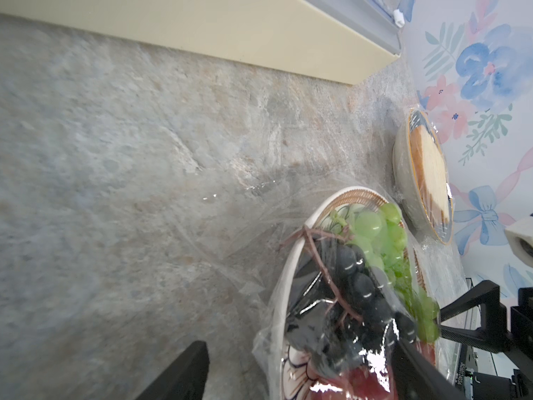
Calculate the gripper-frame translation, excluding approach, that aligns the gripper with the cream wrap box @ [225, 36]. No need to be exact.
The in-plane displacement between the gripper axis and the cream wrap box @ [225, 36] amounts to 4 centimetres to the left and 11 centimetres up.
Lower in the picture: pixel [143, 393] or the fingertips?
In the picture, pixel [143, 393] appears lower than the fingertips.
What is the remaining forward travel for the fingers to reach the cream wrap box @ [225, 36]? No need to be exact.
The approach depth from the fingertips to the cream wrap box @ [225, 36] is about 10 centimetres.
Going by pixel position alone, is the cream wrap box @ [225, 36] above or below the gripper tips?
The cream wrap box @ [225, 36] appears above the gripper tips in the picture.
